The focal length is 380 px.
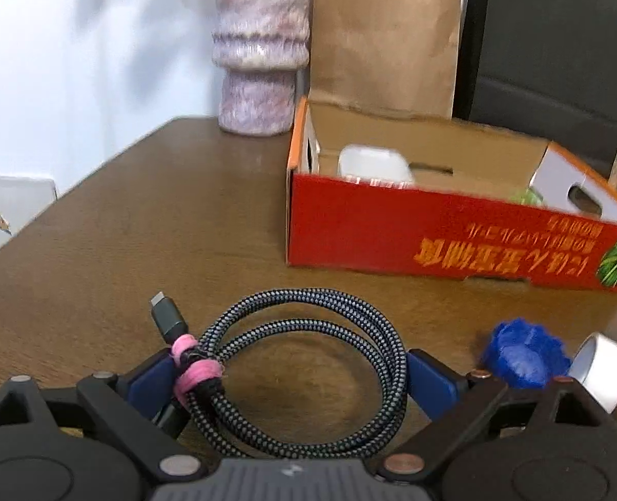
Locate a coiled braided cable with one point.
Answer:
(311, 307)

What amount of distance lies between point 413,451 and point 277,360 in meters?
0.134

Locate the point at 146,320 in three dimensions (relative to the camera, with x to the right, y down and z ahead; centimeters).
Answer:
(-9.4, 4.0, 20.5)

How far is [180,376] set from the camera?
12.8cm

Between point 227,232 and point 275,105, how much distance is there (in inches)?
10.34

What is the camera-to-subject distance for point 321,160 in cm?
42.7

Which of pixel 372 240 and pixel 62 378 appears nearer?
pixel 62 378

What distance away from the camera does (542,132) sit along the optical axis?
0.428 m

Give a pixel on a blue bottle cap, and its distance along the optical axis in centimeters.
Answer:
(524, 353), 18.3 centimeters

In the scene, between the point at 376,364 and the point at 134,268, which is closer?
the point at 376,364

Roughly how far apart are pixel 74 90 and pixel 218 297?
0.632m

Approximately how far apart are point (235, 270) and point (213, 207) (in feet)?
0.300

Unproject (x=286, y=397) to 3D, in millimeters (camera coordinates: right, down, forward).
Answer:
(-10, 70, 173)

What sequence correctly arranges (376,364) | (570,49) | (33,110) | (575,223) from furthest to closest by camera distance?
(33,110) → (570,49) → (575,223) → (376,364)

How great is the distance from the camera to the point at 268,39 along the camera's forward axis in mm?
414

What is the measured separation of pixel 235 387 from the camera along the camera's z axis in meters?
0.175

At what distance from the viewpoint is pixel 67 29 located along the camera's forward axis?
1.707ft

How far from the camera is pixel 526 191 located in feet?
1.422

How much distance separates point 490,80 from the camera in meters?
0.410
